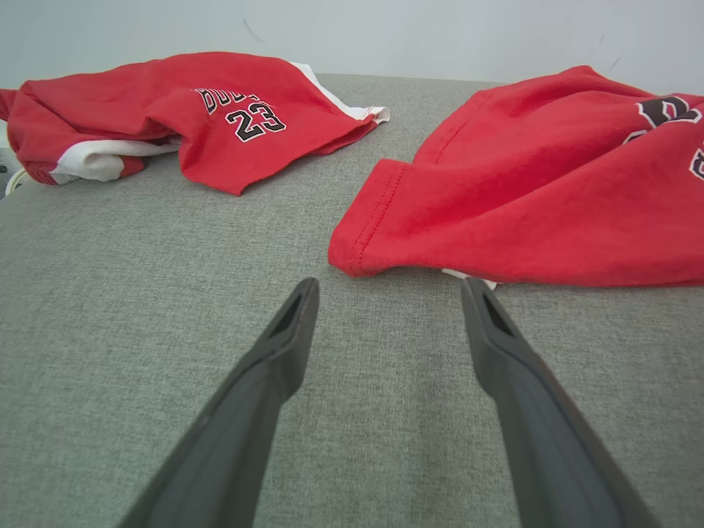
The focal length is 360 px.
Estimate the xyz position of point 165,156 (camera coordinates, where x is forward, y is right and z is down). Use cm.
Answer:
(26.1, -13.1, -7.6)

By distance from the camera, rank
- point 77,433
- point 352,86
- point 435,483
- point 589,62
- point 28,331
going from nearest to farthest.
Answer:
point 435,483 → point 77,433 → point 28,331 → point 352,86 → point 589,62

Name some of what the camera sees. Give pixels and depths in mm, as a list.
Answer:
- red garment [194, 109]: 233 mm

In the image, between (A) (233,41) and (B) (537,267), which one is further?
(A) (233,41)

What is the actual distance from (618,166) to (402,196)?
117 millimetres

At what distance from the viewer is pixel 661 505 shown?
10.8 centimetres

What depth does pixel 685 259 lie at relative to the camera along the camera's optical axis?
0.490 feet

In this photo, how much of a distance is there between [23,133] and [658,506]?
0.37m

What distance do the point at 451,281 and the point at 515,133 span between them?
12.7 centimetres

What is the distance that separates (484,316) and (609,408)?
9.4 centimetres

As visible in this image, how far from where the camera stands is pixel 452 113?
277mm

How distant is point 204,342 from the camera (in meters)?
0.16

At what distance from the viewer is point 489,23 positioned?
1.639ft

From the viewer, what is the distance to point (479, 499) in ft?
0.38

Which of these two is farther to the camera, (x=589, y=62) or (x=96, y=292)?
(x=589, y=62)

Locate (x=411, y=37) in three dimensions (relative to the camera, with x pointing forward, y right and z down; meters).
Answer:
(0.529, 0.088, -0.341)

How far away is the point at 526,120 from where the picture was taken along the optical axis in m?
0.24

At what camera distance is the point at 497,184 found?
7.11 inches
